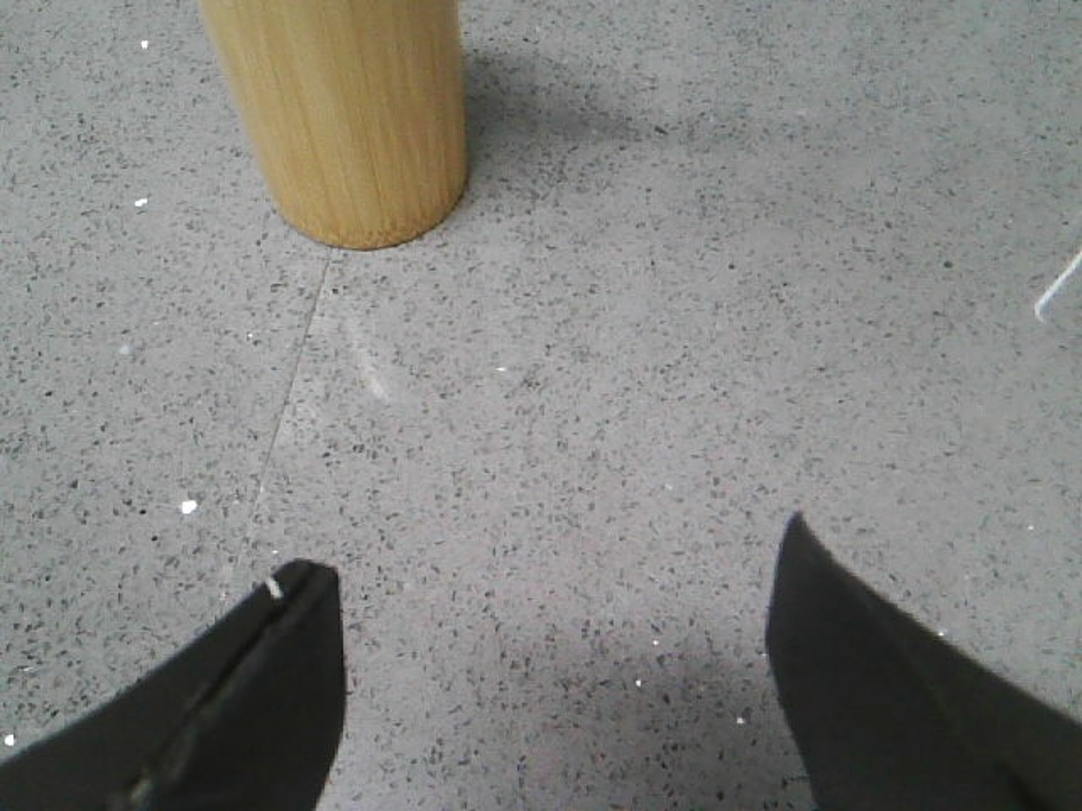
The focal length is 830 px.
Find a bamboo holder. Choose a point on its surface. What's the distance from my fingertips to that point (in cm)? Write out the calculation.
Where the fingertips would meet: at (557, 614), depth ~ 11.7 cm
Bamboo holder: at (347, 110), depth ~ 26.2 cm
Forward = object depth - fingertip depth = 26.2 - 11.7 = 14.5 cm
Right of the fingertips ~ -6.2 cm
Down from the fingertips ~ -11.8 cm
Straight-line distance = sqrt(forward**2 + right**2 + down**2) = sqrt(14.5**2 + (-6.2)**2 + (-11.8)**2) = 19.7 cm
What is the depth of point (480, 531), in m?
0.27
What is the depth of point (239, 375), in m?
0.30
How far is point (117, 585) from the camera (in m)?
0.26
